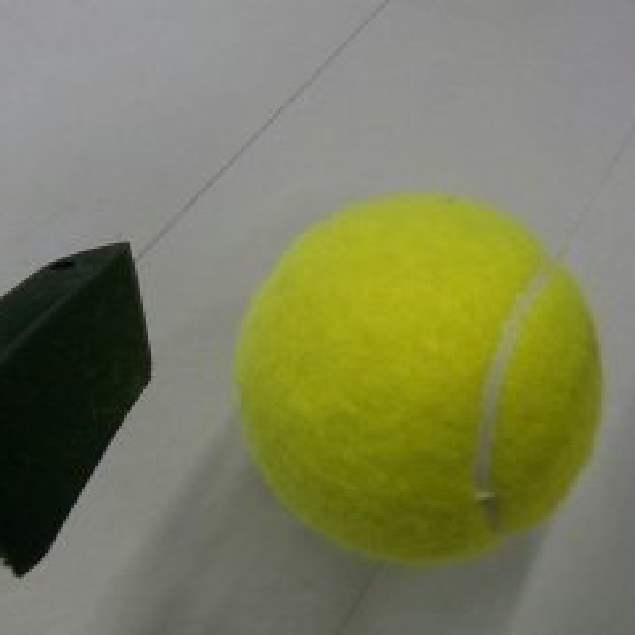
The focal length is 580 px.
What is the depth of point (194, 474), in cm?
12.9
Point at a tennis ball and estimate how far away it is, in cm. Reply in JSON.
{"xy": [419, 358], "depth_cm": 7.9}
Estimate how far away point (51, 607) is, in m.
0.117
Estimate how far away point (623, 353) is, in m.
0.153
